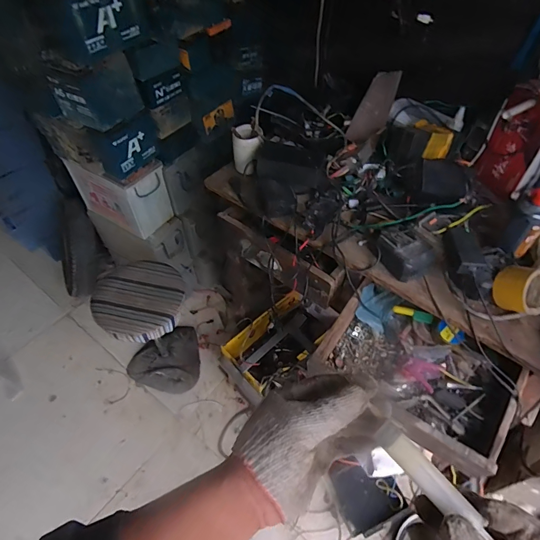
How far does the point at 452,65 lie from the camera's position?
1027 millimetres

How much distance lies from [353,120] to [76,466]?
62.08 inches

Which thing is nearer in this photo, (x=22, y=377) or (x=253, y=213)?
(x=253, y=213)

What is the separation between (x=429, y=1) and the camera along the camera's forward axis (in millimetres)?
958

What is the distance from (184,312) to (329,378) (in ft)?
4.63

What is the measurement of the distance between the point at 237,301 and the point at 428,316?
898 mm

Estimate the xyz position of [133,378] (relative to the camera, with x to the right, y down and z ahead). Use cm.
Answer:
(-55.3, 43.9, 152.9)

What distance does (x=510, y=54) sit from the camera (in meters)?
0.94

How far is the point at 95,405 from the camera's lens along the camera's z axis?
4.883ft

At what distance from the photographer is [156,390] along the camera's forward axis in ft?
4.91

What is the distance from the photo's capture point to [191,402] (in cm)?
146.6

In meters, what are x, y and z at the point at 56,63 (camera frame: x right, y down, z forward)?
(-0.515, -0.499, 0.915)

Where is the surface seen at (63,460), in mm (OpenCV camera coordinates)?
(-794, 736, 1457)

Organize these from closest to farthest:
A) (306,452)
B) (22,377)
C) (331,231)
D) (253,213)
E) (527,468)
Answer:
(306,452)
(331,231)
(253,213)
(527,468)
(22,377)

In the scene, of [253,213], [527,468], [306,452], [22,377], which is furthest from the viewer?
[22,377]

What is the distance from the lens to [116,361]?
1.56 metres

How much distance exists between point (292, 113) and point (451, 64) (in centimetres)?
45.7

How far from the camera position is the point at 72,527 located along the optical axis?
0.33 meters

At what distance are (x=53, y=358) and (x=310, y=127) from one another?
134.6 cm

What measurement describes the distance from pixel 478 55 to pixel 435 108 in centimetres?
15.8

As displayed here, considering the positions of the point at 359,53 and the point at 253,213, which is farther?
the point at 359,53

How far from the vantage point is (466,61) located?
1.00 meters

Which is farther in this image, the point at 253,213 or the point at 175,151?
the point at 175,151
